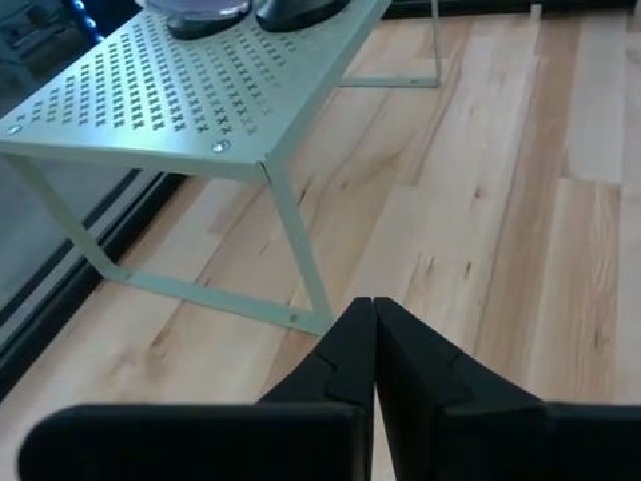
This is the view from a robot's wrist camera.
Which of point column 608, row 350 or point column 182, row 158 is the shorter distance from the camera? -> Point column 182, row 158.
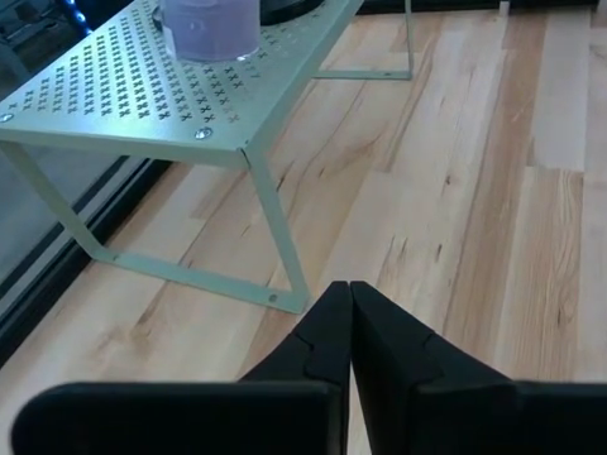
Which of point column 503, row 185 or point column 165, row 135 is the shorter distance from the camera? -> Point column 165, row 135.
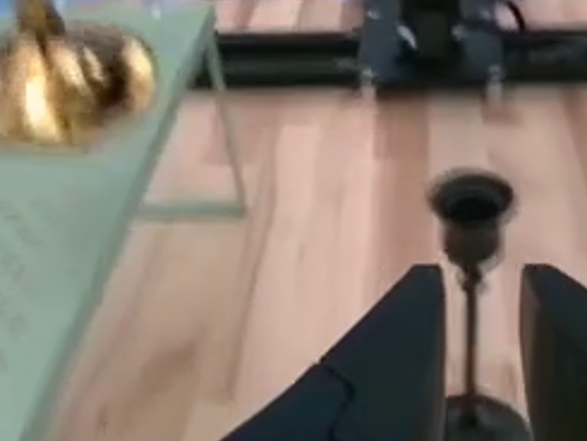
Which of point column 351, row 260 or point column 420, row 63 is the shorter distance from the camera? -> Point column 351, row 260.
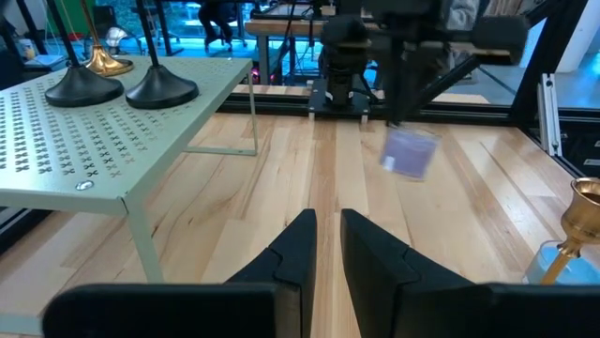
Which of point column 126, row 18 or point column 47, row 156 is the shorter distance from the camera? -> Point column 47, row 156.
